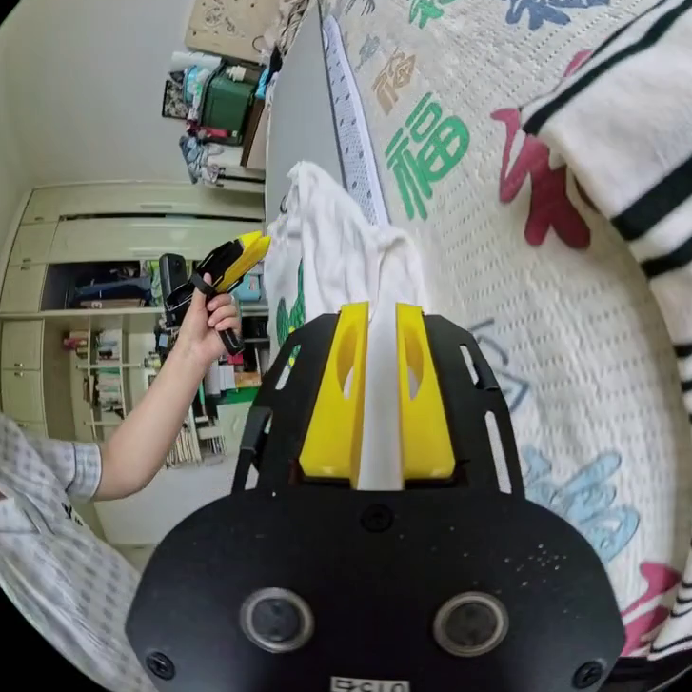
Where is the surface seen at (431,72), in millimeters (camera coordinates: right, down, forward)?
(82, -292, 185)

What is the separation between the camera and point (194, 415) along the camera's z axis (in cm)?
222.2

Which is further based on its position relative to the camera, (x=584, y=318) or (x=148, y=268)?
(x=148, y=268)

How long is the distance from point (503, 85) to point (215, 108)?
2.170 m

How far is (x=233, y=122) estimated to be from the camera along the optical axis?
4.916ft

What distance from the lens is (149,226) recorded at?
2187 millimetres

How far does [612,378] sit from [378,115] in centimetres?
39.1

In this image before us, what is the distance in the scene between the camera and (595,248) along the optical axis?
0.107m

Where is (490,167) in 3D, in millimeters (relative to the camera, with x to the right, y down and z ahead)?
(109, -138, 160)

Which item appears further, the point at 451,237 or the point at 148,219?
the point at 148,219

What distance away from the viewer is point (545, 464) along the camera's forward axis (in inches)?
6.01

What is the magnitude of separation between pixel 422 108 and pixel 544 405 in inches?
12.14

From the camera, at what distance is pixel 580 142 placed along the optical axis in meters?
0.067

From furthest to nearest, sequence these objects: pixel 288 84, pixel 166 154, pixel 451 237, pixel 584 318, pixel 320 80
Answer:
pixel 166 154
pixel 288 84
pixel 320 80
pixel 451 237
pixel 584 318

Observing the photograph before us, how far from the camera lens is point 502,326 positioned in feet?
0.587

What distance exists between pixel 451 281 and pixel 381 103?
0.278 meters

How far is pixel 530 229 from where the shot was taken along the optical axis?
0.471 ft

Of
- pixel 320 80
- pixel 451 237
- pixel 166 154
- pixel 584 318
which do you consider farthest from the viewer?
pixel 166 154

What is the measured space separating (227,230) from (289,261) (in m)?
2.481

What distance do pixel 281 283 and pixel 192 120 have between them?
1946 mm

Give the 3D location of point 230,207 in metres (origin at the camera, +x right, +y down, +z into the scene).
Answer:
(-1.292, -1.447, 2.567)

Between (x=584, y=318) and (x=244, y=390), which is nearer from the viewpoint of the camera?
(x=584, y=318)

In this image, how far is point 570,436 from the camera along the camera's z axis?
13.5cm
